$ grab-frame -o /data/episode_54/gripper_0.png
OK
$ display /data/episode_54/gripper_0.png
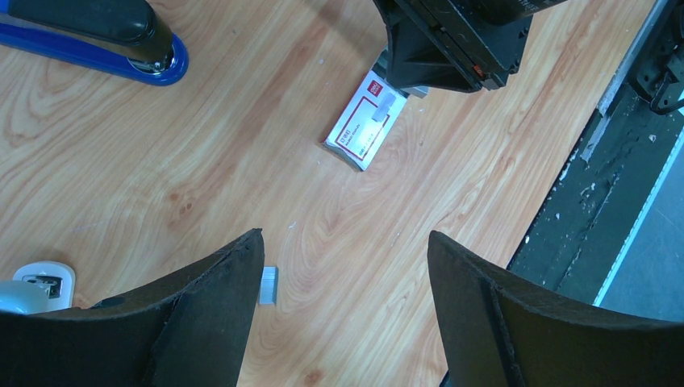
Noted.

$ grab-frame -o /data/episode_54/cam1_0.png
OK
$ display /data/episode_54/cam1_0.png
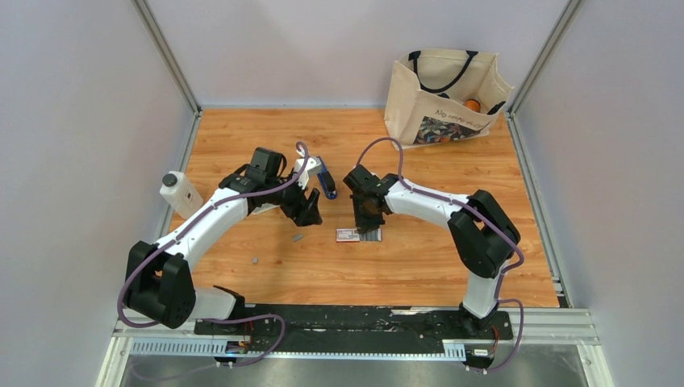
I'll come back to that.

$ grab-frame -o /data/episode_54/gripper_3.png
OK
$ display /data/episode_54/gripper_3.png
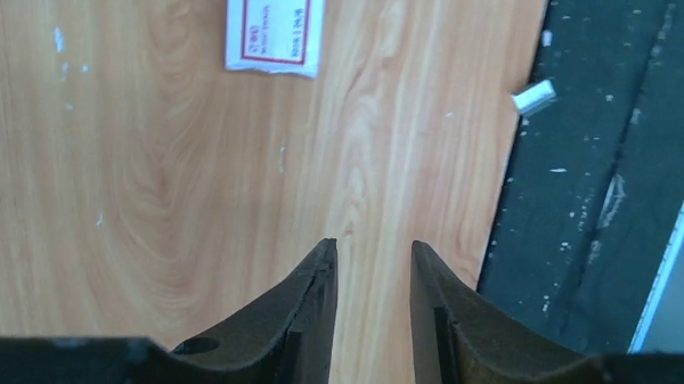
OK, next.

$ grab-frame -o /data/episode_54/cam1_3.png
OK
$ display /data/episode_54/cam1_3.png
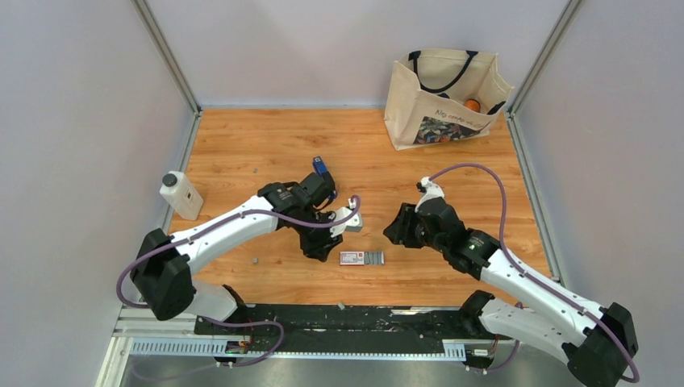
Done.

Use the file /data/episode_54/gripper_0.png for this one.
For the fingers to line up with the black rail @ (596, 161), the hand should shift 26.1 centimeters right.
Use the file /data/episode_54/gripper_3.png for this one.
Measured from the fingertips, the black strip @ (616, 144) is 18.5 centimeters away.
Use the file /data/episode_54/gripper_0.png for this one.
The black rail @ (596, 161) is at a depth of 36.1 centimeters.
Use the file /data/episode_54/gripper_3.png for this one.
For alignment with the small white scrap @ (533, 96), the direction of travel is right.
